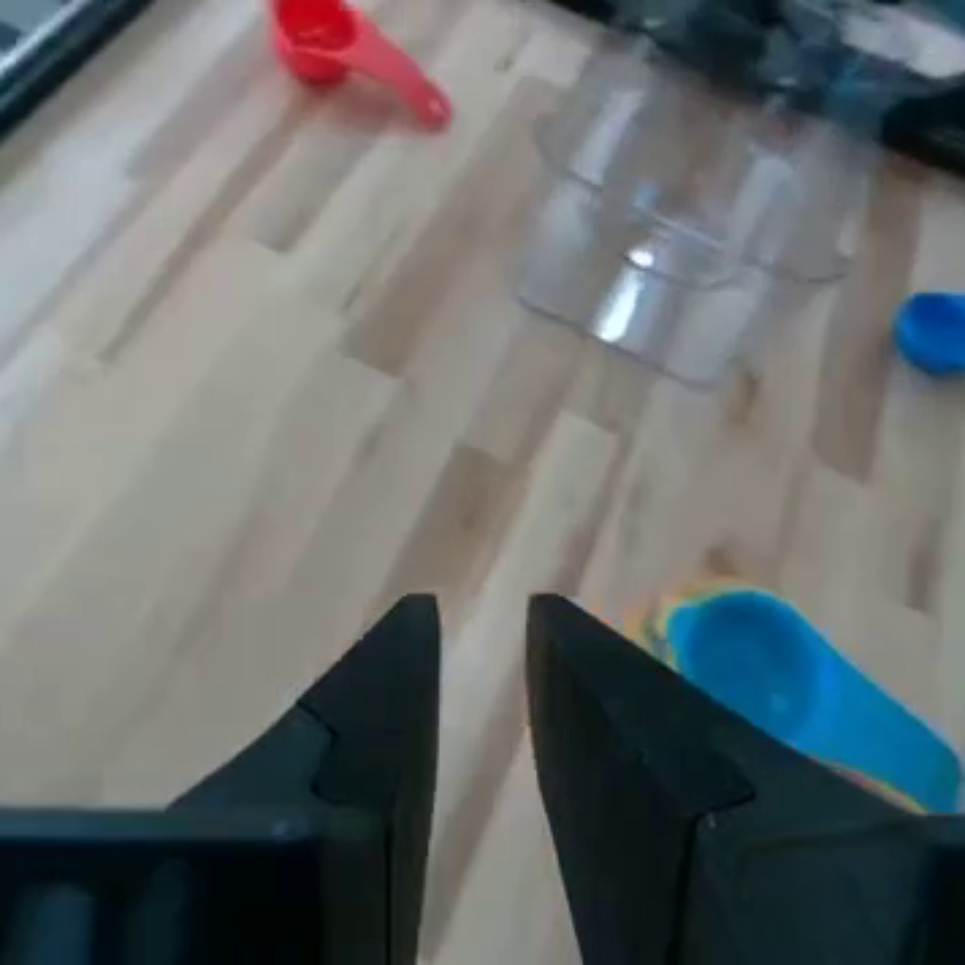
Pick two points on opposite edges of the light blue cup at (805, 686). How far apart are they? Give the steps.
Physical size ≈ 13.7 cm
Endpoints: (683, 605), (960, 790)
Apparent size = sqrt((960 - 683)^2 + (790 - 605)^2) = 333 px
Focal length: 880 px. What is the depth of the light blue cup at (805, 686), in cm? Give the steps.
Distance = focal length * physical size / apparent size = 880 * 13.7 / 333 = 36.2 cm
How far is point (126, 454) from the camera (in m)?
0.433
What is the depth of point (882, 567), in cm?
47.5
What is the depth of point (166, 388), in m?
0.454
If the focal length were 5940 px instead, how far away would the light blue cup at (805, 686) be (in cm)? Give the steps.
Distance = focal length * physical size / apparent size = 5940 * 13.7 / 333 = 244.4 cm
